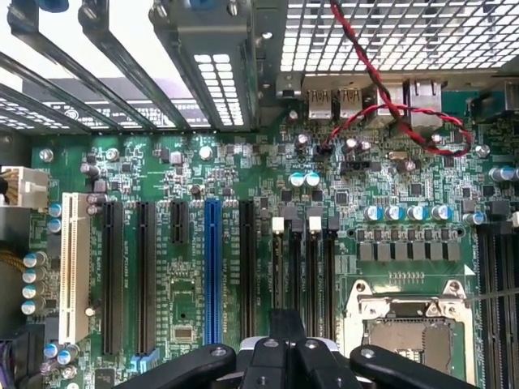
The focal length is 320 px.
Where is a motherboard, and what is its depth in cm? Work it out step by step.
Location: (173, 237)
Edge pixels: (31, 241), (493, 239)
Size in the image = √((493 − 31)² + (241 − 239)²) = 462 px
True size ≈ 28.2 cm
Depth = focal length × true size / size in the image = 320 × 28.2 / 462 = 19.5 cm
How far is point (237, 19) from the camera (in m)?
0.089
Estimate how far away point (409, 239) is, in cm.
19.3
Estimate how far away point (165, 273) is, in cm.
19.5
